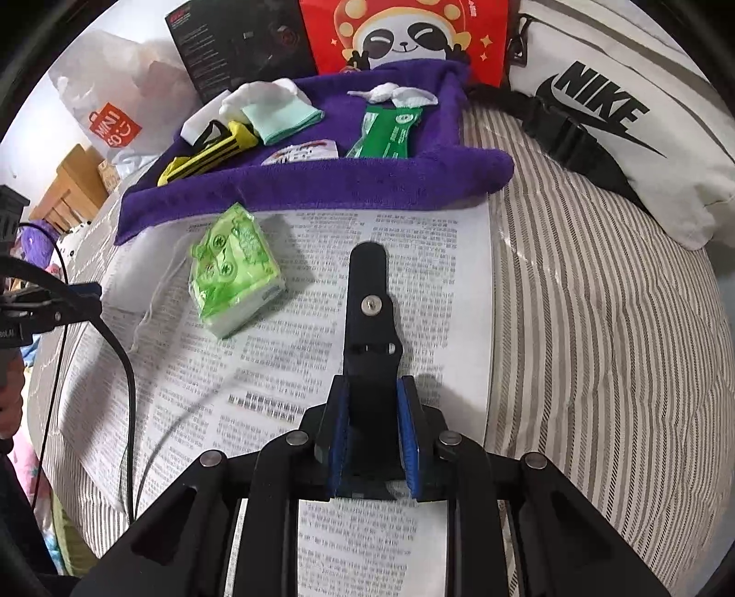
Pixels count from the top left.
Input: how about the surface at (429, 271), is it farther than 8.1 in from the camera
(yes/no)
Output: No.
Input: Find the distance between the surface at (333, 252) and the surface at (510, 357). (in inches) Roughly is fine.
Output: 5 in or so.
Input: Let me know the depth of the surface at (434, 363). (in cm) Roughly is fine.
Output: I'd say 13 cm.
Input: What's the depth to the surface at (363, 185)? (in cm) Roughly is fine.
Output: That's 16 cm.
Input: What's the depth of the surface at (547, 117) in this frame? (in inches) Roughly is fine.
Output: The camera is 7 in from the surface at (547, 117).
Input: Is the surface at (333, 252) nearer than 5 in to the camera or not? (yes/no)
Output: No.
